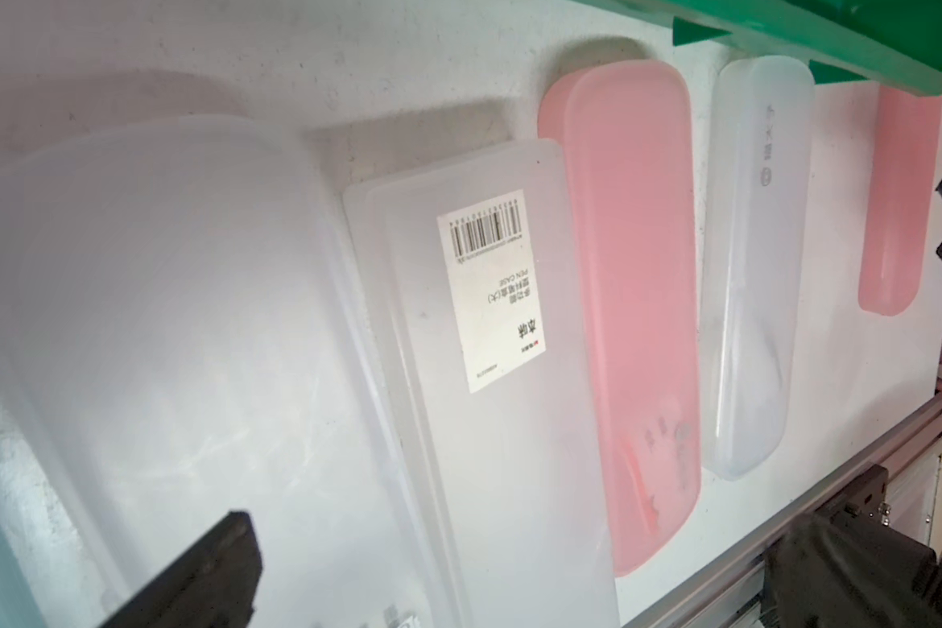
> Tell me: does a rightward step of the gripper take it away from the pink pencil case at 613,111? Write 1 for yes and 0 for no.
0
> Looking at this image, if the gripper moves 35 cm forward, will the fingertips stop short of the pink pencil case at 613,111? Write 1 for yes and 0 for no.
0
